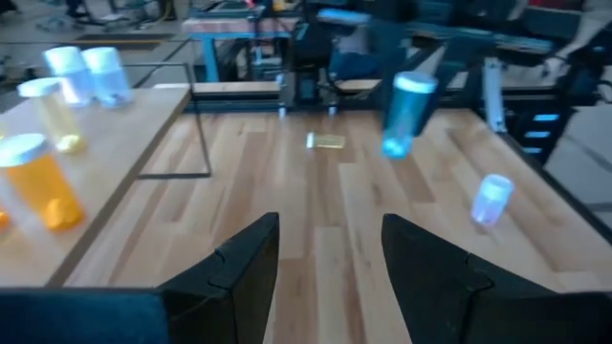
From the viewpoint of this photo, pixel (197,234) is 0.402 m away.
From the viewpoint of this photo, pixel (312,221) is 0.421 m away.
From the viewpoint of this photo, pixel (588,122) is 1.955 m away.
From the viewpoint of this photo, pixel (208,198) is 0.460 m away.
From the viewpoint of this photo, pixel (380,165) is 0.522 m away.
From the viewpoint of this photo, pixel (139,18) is 4.691 m away.
